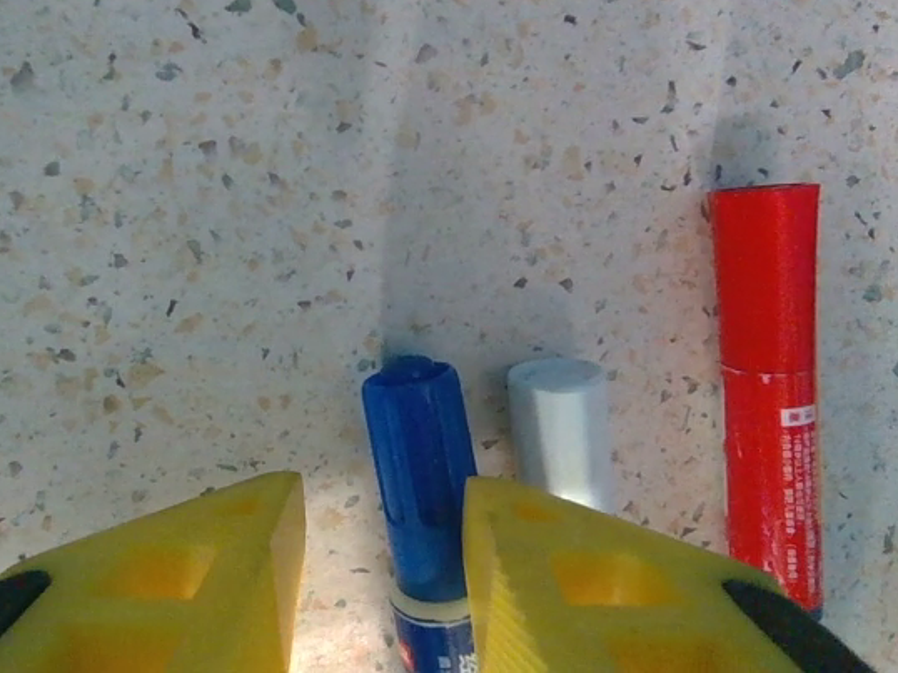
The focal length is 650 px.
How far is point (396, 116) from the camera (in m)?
0.102
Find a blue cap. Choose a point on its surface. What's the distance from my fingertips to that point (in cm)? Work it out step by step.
Where the fingertips would meet: at (382, 510), depth ≈ 9.3 cm
Blue cap: at (413, 401), depth ≈ 9.4 cm
Ahead = object depth - fingertip depth = 9.4 - 9.3 = 0.1 cm
Right of the fingertips ≈ 0.4 cm
Down from the fingertips ≈ -1.6 cm
Straight-line distance = √(ahead² + right² + down²) = √(0.1² + 0.4² + (-1.6)²) = 1.7 cm
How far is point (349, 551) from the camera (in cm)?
10.7
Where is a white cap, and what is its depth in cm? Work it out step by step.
Position in the image: (558, 396)
Opposite edges: (515, 439), (608, 433)
Apparent span = √((608 - 515)² + (439 - 433)²) = 93 px
True span ≈ 1.5 cm
Distance from the camera = focal length · true span / apparent span = 650 · 1.5 / 93 = 10.5 cm
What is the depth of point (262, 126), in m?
0.098
